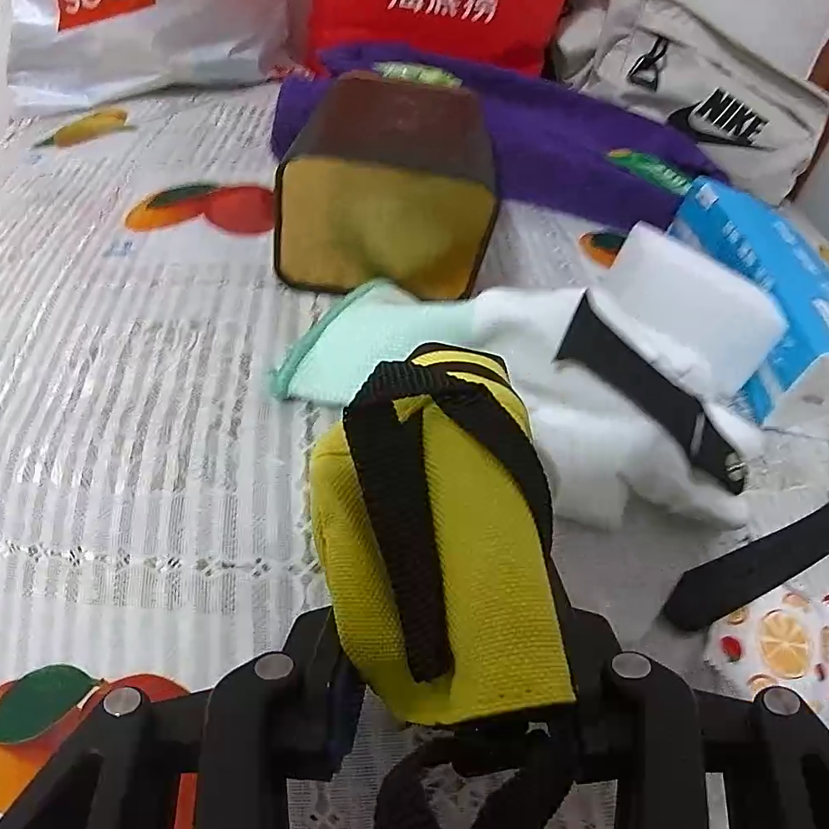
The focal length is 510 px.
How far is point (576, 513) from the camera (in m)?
0.16
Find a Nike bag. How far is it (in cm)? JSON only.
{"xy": [627, 45], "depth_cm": 37.6}
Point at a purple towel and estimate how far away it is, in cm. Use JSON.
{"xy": [567, 165], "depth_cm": 26.9}
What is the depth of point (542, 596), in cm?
7.9
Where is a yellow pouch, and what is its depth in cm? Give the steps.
Position in the image: (427, 482)
Endpoints: (319, 557), (550, 515)
Apparent size = √((550 - 319)² + (557 - 515)²) = 235 px
True size ≈ 4.2 cm
Depth = focal length × true size / apparent size = 510 × 4.2 / 235 = 9.1 cm
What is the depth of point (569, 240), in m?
0.28
